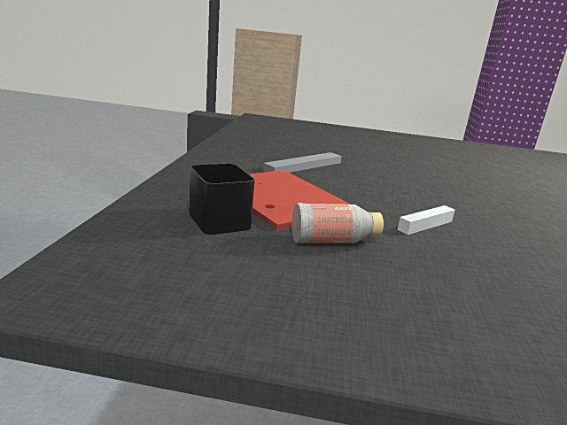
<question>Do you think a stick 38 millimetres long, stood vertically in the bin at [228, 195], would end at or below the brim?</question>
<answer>Yes</answer>
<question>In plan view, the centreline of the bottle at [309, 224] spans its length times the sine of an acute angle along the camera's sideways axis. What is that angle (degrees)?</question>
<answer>77</answer>
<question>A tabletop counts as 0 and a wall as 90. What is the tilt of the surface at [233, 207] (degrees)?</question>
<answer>90</answer>
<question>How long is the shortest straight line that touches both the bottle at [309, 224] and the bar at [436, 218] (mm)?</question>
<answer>52</answer>
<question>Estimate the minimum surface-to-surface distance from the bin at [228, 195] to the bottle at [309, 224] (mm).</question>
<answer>51</answer>
